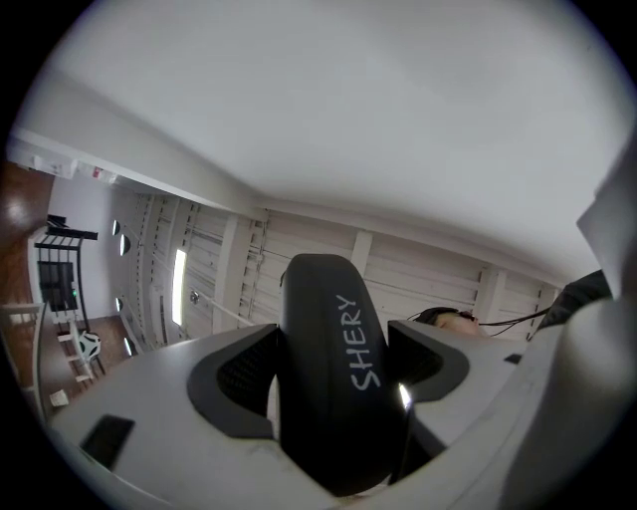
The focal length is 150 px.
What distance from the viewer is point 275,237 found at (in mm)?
2116

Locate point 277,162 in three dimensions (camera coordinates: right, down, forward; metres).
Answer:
(-0.286, -0.558, 0.844)

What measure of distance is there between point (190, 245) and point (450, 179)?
13.287 ft

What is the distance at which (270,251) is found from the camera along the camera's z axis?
2.123 metres

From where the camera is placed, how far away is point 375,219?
1.335 m

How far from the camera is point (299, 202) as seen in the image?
1.535 metres

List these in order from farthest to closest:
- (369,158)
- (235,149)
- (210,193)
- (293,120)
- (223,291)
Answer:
(223,291)
(210,193)
(235,149)
(369,158)
(293,120)

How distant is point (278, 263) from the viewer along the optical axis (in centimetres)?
209.3

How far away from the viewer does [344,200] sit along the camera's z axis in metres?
1.194

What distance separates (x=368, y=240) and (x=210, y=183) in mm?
1661

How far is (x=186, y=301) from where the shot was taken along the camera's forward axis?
2.572m

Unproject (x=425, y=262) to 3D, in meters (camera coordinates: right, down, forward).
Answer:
(1.266, 0.140, 1.628)

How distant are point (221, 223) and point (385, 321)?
3082 mm

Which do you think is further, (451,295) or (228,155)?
(451,295)

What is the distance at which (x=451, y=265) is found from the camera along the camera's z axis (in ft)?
5.067

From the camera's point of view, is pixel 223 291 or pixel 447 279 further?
pixel 223 291

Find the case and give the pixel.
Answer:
[333,379]

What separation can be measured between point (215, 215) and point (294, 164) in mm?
2504
